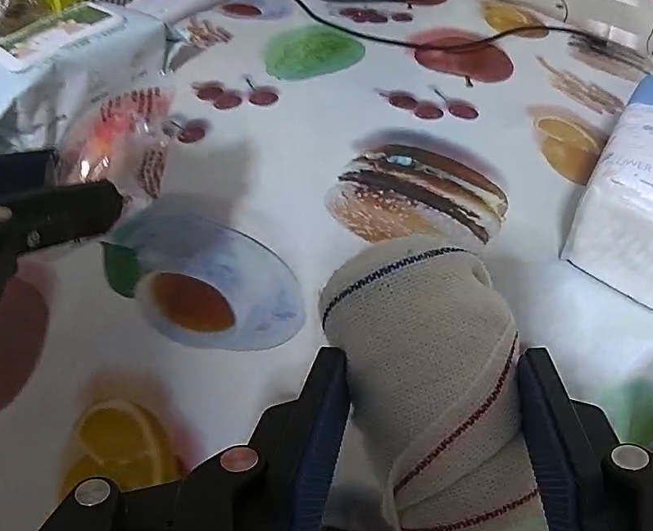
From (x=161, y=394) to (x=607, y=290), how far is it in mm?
213

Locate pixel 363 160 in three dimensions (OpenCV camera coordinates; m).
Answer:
(0.021, -0.061, 0.286)

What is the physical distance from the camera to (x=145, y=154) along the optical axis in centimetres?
16.1

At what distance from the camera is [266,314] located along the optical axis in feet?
0.730

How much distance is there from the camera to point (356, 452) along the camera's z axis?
7.18 inches

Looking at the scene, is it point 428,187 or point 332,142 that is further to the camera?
point 332,142

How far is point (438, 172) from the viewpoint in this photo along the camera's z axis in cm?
27.9

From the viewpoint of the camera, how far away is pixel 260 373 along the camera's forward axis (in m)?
0.205

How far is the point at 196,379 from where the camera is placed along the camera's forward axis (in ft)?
0.667

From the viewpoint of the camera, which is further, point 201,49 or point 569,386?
point 201,49

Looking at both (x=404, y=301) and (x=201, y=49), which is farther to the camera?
(x=201, y=49)

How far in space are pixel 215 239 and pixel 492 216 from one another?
0.473 ft

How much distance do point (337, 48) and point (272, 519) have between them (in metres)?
0.373

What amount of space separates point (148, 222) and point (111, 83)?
12.1 centimetres

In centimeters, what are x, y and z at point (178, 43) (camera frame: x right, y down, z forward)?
(-11.8, -16.2, 34.3)

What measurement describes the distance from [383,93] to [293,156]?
0.301 ft

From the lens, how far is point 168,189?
0.907 ft

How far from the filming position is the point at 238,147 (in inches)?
11.70

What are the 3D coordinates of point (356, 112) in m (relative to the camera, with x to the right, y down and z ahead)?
(0.018, -0.099, 0.318)

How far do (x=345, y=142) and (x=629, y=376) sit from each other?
0.205 metres

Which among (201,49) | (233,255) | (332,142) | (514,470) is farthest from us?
(201,49)

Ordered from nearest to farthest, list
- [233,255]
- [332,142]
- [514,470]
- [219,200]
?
[514,470], [233,255], [219,200], [332,142]

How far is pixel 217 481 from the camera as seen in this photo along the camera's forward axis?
2.98 inches
